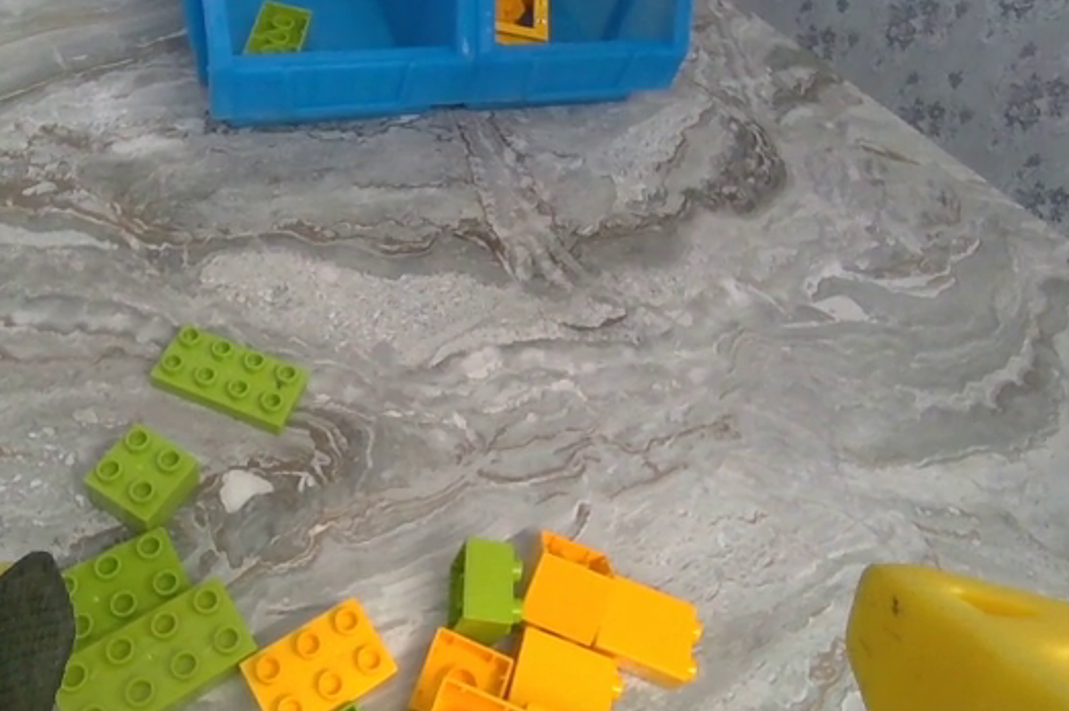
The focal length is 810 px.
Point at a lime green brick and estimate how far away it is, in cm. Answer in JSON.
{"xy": [131, 679], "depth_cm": 26.9}
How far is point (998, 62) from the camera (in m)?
0.632
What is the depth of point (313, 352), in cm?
39.1
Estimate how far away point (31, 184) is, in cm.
42.1
